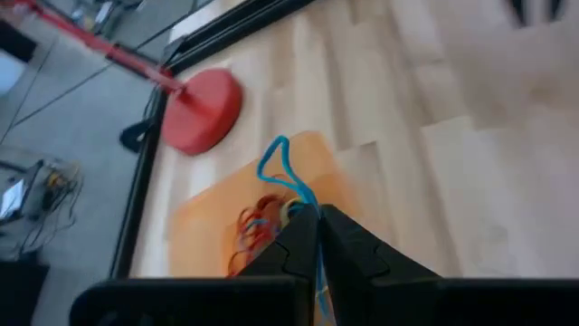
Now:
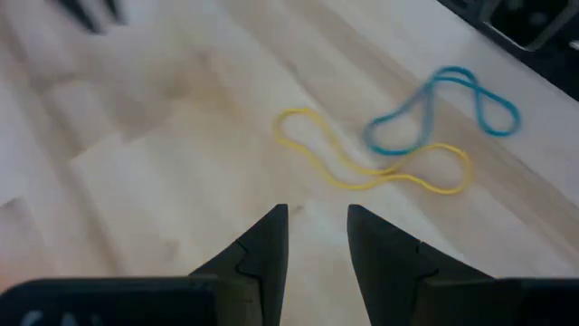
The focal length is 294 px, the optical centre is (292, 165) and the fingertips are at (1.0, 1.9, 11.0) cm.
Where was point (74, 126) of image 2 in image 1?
[430, 101]
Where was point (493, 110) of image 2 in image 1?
out of view
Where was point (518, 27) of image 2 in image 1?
out of view
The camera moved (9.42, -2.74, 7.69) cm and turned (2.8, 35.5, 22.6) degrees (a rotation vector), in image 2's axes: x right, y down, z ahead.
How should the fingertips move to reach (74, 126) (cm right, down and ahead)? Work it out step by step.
In image 1: (430, 101)
Lens distortion: small
Corrected for the turn = (430, 101) rotated by (-2.8, -35.5, -22.6) degrees = (213, 109)
Disparity in x = 213 − 74 = 139 px
Pixels from centre = 213 − 292 = -79 px
Depth = (focal length × move right − pixels from centre × move ahead) ÷ disparity = (294 × 9.42 − (-79) × 7.69) ÷ 139 = (2769.48 − (-607.51)) ÷ 139 = 3376.99 ÷ 139 = 24.3 cm
Right of the camera ≈ -18.2 cm
Down from the camera ≈ -3.3 cm
From the fingertips = (right, down, depth) − fingertips = (-18.2, -3.3, 24.3) − (1.0, 1.9, 11.0) = (-19.2, -5.2, 13.3) cm
Between the fingers? no
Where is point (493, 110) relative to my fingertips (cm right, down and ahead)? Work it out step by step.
In image 1: out of view, so can't triangulate
Depth ≈ 20.9 cm
Right of the camera ≈ 14.5 cm
Down from the camera ≈ -4.0 cm
From the fingertips = (right, down, depth) − fingertips = (14.5, -4.0, 20.9) − (1.0, 1.9, 11.0) = (13.5, -5.9, 9.9) cm
Between the fingers? no
